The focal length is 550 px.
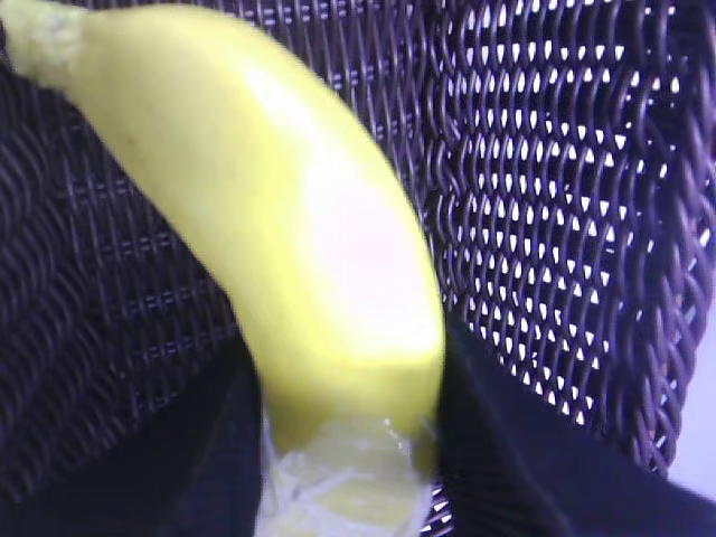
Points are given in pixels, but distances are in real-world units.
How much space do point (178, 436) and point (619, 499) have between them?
55 mm

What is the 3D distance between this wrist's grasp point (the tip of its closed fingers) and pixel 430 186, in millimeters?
149

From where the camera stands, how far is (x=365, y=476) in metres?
0.098

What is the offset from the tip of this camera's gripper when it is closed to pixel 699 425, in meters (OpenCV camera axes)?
(0.199, 0.078, 0.202)

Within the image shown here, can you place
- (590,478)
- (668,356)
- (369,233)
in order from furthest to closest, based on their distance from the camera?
1. (668,356)
2. (369,233)
3. (590,478)

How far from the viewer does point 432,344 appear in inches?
3.66

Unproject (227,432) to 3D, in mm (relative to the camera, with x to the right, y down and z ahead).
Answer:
(-19, 27, 79)

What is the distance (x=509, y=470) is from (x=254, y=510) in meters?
0.052

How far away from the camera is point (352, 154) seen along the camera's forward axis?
0.276 ft

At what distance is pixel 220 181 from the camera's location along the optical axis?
3.19 inches

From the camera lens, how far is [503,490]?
7.3cm

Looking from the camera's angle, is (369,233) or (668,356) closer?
(369,233)

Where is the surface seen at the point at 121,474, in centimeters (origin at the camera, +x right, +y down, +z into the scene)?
(-2.9, 2.7, 6.6)

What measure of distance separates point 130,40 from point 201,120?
1.5 centimetres

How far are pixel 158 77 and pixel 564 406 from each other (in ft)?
0.595

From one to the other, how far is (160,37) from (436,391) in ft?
0.238

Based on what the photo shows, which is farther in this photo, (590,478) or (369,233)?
(369,233)

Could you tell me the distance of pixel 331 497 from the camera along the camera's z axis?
0.324ft

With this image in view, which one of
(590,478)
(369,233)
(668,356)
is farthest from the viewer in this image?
(668,356)

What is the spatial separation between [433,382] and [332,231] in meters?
0.034

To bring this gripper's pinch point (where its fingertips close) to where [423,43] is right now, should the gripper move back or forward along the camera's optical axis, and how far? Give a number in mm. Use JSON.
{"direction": "forward", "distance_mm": 110}

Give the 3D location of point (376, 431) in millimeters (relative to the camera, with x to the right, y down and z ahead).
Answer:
(3, 31, 95)

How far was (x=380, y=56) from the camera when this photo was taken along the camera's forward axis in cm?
23.1

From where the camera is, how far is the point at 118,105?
0.269 ft

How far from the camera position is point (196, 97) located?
0.078 m

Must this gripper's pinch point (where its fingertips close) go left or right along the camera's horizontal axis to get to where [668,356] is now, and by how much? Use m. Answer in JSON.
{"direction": "right", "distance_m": 0.092}

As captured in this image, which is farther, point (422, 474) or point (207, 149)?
point (422, 474)
